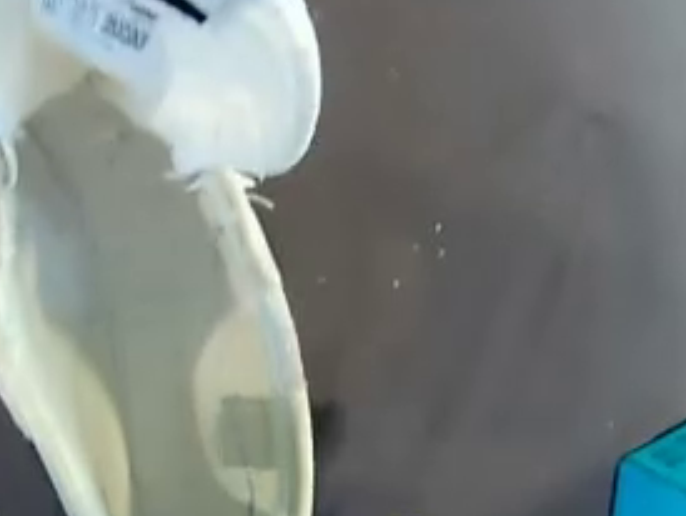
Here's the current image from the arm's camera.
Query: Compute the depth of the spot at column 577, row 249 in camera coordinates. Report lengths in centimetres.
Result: About 27.1 cm.
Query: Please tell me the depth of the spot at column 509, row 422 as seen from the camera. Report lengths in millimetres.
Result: About 259 mm.
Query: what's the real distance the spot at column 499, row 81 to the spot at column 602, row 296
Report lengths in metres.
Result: About 0.128 m.
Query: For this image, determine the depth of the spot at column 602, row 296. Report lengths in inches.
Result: About 10.9 in.
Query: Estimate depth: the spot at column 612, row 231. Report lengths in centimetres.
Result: About 28.0 cm.
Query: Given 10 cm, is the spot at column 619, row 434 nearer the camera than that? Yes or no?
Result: No.
